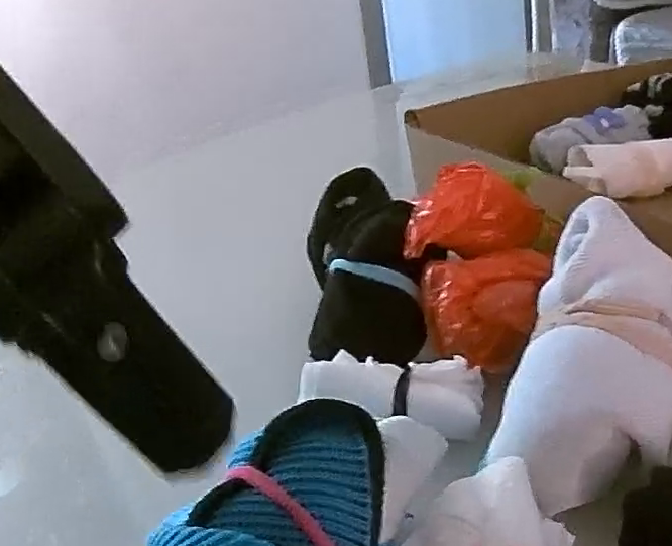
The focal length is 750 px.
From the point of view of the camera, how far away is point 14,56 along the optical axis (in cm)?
145.6

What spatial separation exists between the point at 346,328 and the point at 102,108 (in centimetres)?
145.5

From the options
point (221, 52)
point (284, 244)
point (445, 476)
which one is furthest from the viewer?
point (221, 52)

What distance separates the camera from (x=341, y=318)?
0.839ft

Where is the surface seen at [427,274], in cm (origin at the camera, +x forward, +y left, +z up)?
(24.9, -3.0, 0.0)

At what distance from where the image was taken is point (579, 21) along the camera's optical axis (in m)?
1.45

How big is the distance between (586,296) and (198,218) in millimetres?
323

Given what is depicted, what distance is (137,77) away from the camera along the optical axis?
5.141 ft

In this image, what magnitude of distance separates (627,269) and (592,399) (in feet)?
0.13

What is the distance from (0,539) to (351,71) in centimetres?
166.2

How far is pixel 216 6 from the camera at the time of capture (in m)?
1.59

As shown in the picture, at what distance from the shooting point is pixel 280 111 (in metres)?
1.73

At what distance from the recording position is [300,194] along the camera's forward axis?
468 millimetres

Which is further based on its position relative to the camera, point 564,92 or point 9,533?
point 564,92

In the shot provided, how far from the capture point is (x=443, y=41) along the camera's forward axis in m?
2.58

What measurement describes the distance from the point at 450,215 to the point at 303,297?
11.1cm

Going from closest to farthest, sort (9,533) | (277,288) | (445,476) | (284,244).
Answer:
(445,476), (9,533), (277,288), (284,244)

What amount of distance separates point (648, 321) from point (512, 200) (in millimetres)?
76

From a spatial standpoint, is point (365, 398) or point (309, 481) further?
point (365, 398)

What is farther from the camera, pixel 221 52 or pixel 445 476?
pixel 221 52

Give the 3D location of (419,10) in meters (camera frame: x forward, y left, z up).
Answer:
(2.603, -0.253, 0.959)

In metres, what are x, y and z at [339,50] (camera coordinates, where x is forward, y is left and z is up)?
(1.757, 0.011, 0.535)

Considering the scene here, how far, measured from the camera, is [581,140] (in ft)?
1.21
